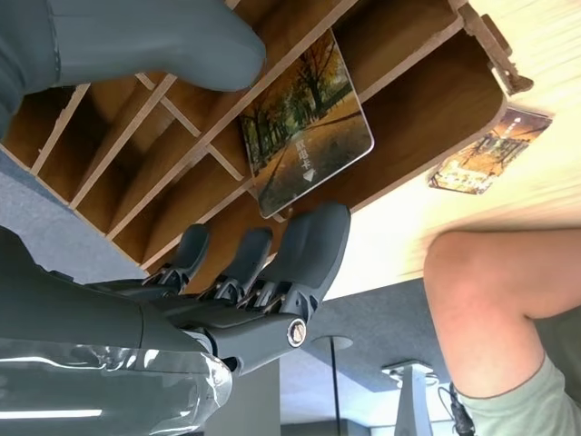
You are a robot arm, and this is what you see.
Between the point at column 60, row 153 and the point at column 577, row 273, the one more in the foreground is the point at column 60, row 153.
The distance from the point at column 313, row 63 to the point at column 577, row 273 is 343 millimetres.
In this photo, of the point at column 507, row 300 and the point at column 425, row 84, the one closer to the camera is the point at column 425, row 84.
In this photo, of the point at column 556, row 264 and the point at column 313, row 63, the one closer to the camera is the point at column 313, row 63.
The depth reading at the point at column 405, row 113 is 143 millimetres.
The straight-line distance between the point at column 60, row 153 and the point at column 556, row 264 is 392 millimetres.
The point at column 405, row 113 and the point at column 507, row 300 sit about 280 millimetres from each other.
